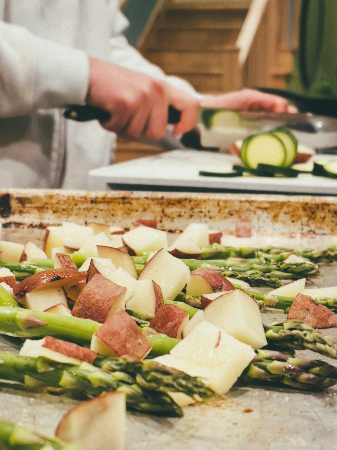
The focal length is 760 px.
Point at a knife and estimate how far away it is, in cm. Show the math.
Position in the image: (104, 114)
Edges: (63, 113), (179, 115)
Span in pixels = sqrt((179 - 63)^2 + (115 - 113)^2) = 116 px
True span ≈ 12.3 cm
Depth = focal length * true span / span in pixels = 760 * 12.3 / 116 = 80.6 cm
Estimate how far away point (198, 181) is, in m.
0.713
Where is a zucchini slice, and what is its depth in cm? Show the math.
Position in the image: (263, 150)
Edges: (240, 151), (285, 150)
Span in pixels = sqrt((285 - 240)^2 + (151 - 150)^2) = 45 px
True span ≈ 4.7 cm
Depth = focal length * true span / span in pixels = 760 * 4.7 / 45 = 79.4 cm
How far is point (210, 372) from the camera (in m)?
0.455
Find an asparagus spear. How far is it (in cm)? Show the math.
Position in the image: (157, 377)
Edges: (96, 358), (213, 393)
Span in pixels = sqrt((213 - 96)^2 + (393 - 358)^2) = 122 px
True span ≈ 7.1 cm
Depth = focal length * true span / span in pixels = 760 * 7.1 / 122 = 44.2 cm
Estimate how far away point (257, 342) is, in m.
0.477
